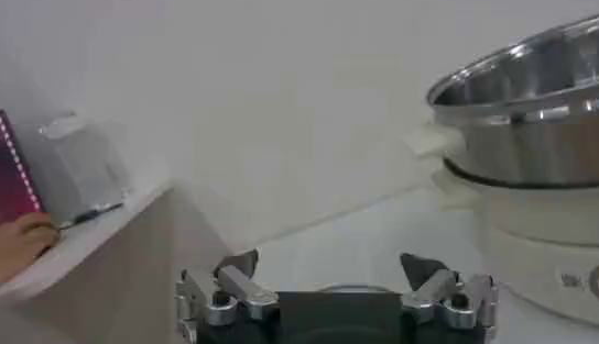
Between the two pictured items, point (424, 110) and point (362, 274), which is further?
point (424, 110)

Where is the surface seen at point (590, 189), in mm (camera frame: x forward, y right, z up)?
(250, 208, -13)

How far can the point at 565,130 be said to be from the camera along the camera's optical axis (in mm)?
243

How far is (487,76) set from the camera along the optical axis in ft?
1.473

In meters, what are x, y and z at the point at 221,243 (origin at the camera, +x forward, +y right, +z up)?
(0.810, -0.170, -0.158)

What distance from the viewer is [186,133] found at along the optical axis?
730mm

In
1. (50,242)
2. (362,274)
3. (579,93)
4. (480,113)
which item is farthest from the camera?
(50,242)

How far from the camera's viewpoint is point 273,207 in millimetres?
765

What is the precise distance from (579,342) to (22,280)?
621mm

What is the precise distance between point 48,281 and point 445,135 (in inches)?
19.21

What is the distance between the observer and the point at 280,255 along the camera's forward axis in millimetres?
713

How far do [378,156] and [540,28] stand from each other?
34.5 cm

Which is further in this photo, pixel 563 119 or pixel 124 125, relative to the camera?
pixel 124 125

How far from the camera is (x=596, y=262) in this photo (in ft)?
0.938

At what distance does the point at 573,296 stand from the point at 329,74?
1.599ft

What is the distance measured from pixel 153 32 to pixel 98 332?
74.7 centimetres

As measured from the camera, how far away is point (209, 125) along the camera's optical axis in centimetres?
71.9

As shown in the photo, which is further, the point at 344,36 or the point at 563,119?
the point at 344,36

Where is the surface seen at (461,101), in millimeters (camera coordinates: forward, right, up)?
(442, 202, 88)

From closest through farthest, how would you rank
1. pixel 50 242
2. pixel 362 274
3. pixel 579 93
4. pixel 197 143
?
pixel 579 93, pixel 362 274, pixel 50 242, pixel 197 143

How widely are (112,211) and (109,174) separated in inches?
4.89

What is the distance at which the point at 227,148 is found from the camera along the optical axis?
731 millimetres

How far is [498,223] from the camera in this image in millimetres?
337
